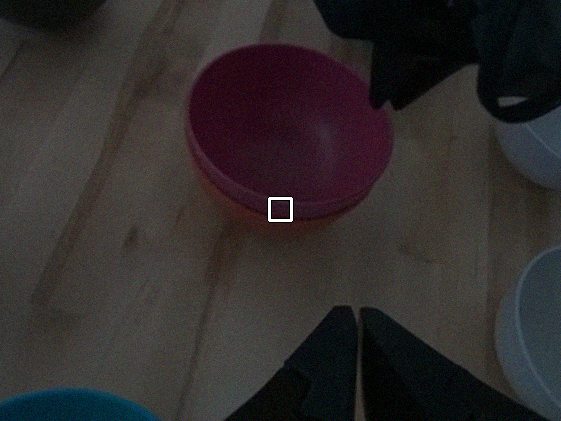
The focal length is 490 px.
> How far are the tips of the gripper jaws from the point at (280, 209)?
Looks like 22.0 cm.
